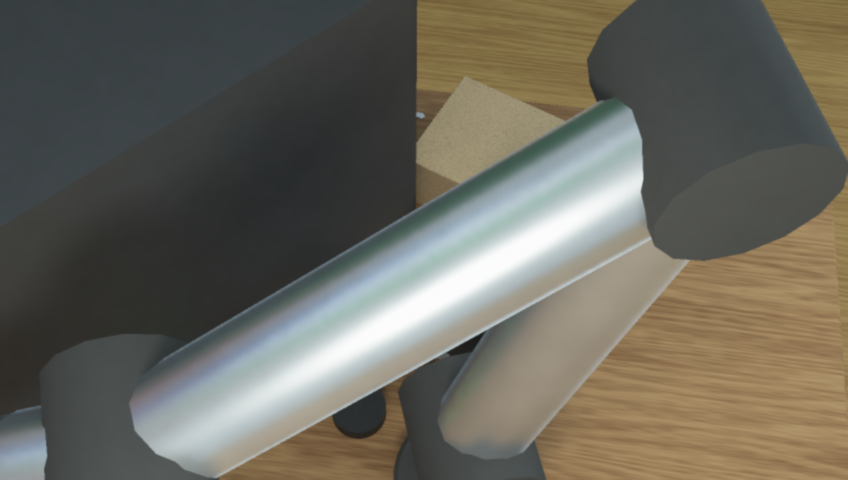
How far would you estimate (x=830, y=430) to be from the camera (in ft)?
3.270

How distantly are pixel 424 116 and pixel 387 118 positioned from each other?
0.258 m

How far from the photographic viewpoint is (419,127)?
1.176 metres

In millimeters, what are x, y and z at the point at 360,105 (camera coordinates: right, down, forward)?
(-52, -111, 883)

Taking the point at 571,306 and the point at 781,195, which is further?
the point at 571,306

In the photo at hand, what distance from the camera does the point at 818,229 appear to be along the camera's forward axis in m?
1.112

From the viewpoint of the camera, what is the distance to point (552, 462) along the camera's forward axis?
3.208 ft

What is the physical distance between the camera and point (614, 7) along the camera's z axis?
221.3 centimetres

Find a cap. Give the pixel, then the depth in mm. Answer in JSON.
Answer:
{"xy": [362, 416], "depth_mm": 983}

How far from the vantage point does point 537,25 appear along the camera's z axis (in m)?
2.185

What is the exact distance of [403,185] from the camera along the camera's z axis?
3.395 ft

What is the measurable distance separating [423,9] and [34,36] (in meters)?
1.496

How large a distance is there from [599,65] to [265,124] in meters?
0.333

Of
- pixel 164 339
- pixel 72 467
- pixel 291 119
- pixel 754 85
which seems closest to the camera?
pixel 754 85

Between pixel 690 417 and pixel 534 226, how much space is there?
0.538 meters

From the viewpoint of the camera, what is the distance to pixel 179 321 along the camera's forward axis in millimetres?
922

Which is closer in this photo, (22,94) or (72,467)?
(72,467)

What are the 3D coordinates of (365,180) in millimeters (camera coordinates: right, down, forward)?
(-53, -54, 976)
